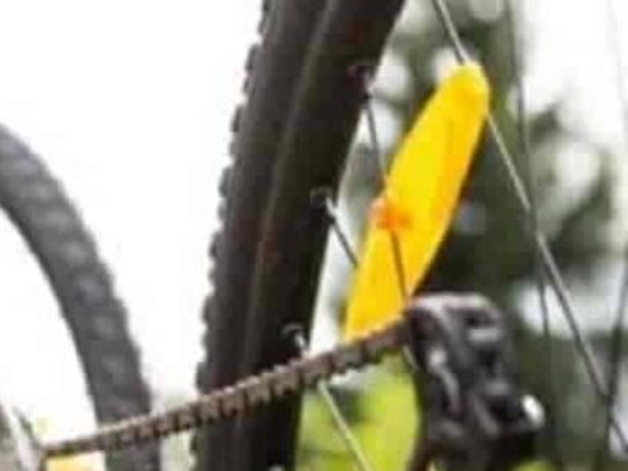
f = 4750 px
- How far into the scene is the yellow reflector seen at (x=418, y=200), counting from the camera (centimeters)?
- Roughly 165.3 cm
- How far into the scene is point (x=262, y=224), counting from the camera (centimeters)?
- Roughly 168.3 cm
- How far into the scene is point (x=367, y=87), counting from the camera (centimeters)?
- Roughly 162.4 cm
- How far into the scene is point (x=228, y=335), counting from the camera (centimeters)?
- Roughly 170.7 cm
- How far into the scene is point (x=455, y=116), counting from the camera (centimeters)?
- Roughly 162.6 cm
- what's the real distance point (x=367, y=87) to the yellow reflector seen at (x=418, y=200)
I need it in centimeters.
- Roughly 5.1 cm
